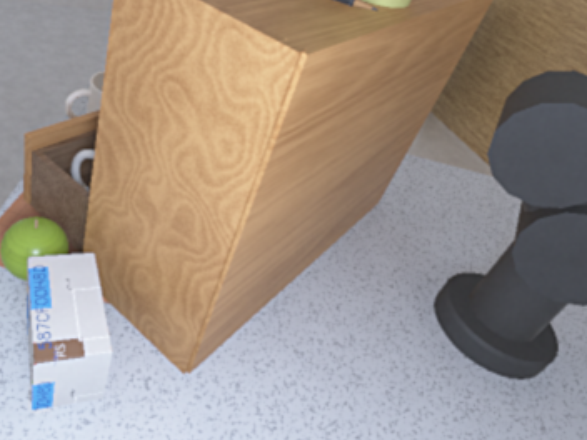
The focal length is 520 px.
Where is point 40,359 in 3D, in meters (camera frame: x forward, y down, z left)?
(0.396, 0.112, 0.201)

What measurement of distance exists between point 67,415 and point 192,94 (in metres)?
0.307

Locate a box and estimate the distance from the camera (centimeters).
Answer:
(65, 330), 42.2 centimeters

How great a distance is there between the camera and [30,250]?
0.490 meters

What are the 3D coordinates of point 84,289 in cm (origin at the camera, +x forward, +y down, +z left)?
(45.8, 6.5, 19.2)

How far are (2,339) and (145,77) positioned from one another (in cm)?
29.7

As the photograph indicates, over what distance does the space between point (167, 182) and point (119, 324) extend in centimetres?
20.0

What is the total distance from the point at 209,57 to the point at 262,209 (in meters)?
0.127

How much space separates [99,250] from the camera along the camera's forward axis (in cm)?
51.7

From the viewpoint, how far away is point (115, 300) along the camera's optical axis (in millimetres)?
537

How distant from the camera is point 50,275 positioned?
0.455 metres

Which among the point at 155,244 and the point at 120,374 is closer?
the point at 155,244

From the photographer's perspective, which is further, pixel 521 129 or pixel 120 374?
pixel 521 129

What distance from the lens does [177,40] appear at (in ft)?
1.153

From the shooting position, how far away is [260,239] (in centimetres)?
45.3

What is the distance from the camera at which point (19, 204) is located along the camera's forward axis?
0.602 meters

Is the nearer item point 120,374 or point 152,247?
point 152,247

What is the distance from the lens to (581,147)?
1.709ft
